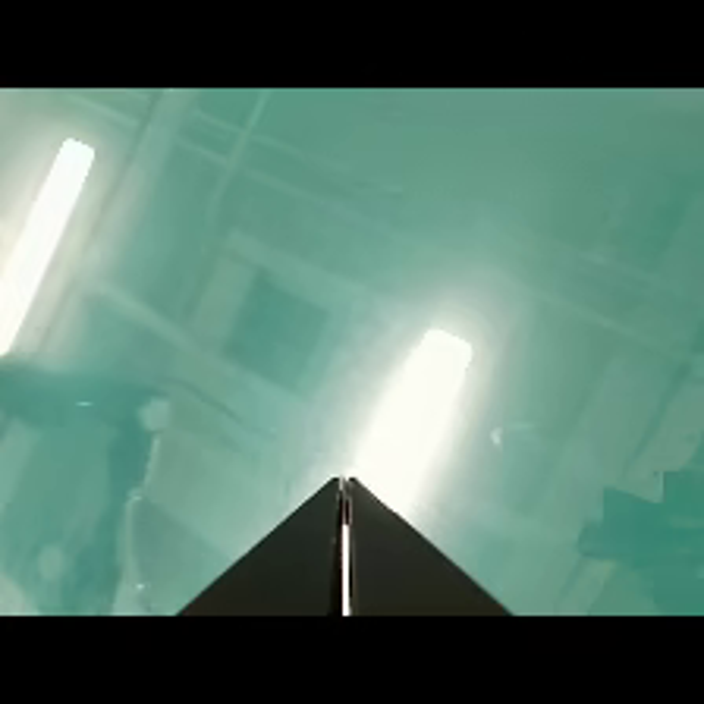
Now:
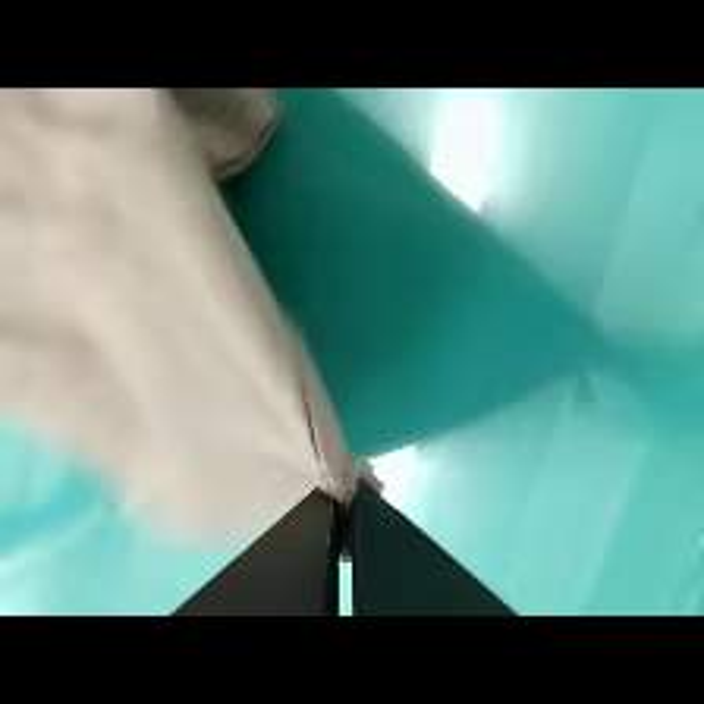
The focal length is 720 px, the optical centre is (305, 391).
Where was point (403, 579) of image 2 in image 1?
on the gripper
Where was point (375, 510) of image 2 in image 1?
on the gripper
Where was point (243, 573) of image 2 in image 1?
on the gripper
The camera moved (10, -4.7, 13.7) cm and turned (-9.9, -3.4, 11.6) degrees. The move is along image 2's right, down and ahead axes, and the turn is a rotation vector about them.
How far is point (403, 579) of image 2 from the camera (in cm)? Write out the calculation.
Same point in image 1: it moves with the camera, so can't triangulate
Depth by eye ≈ 11.4 cm
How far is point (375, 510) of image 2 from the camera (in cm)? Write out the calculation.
Same point in image 1: it moves with the camera, so can't triangulate
Depth by eye ≈ 14.4 cm
